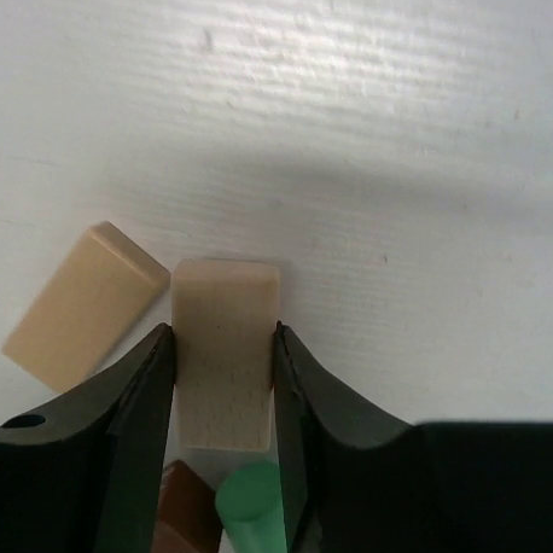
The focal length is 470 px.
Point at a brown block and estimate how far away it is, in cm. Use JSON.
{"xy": [106, 283], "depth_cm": 15.7}
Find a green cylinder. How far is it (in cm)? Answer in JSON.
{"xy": [249, 500], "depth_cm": 17.0}
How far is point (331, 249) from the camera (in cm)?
16.1
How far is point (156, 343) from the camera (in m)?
0.124
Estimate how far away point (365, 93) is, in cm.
14.7
